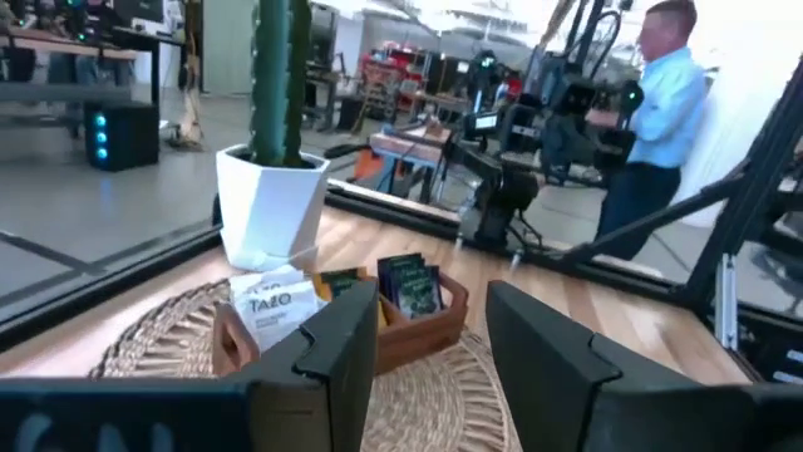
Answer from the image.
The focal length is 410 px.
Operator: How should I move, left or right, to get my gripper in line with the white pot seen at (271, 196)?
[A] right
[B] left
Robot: B
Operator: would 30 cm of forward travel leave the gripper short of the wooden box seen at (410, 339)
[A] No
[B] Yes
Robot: A
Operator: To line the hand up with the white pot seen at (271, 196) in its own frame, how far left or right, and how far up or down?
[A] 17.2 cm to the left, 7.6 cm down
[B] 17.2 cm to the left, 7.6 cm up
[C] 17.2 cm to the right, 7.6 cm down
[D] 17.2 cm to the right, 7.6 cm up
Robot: A
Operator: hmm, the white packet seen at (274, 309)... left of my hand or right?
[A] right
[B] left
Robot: B
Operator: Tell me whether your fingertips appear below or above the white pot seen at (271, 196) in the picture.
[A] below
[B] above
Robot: A
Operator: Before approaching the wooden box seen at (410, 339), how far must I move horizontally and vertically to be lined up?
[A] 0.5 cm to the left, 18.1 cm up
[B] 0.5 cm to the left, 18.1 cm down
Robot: B
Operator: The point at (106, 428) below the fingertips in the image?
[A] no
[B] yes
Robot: B
